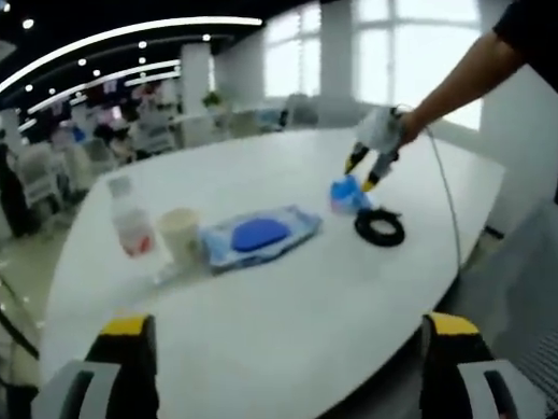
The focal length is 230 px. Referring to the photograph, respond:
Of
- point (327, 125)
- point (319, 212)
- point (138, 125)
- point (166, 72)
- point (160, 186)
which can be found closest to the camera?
point (319, 212)

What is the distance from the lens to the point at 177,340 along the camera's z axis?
229mm

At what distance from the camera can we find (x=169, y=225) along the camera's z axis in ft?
1.037

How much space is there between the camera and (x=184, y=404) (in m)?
0.157

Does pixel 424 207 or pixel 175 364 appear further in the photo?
pixel 424 207

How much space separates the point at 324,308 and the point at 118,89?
3.418m

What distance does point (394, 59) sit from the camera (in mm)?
2058

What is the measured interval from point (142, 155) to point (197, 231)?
8.569 ft

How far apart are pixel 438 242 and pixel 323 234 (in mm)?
245

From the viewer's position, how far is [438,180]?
0.695 meters

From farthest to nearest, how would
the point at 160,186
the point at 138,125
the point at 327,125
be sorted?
the point at 138,125
the point at 327,125
the point at 160,186

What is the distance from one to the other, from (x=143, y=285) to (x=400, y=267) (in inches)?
16.60

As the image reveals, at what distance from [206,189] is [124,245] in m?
0.379

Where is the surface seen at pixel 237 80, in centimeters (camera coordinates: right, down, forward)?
(-104.6, -319.3, 495.7)

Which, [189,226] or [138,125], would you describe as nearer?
[189,226]

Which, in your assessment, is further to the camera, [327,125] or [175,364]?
[327,125]

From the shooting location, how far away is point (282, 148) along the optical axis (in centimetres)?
101.8

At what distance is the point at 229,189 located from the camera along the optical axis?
2.034ft

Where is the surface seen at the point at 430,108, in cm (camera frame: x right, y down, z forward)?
(28.1, -19.5, 33.0)

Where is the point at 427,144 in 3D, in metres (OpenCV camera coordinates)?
(1.025, -0.467, 1.310)

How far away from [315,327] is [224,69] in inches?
259.14

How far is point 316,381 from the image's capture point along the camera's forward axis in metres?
0.187

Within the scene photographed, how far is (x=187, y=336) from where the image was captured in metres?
0.236
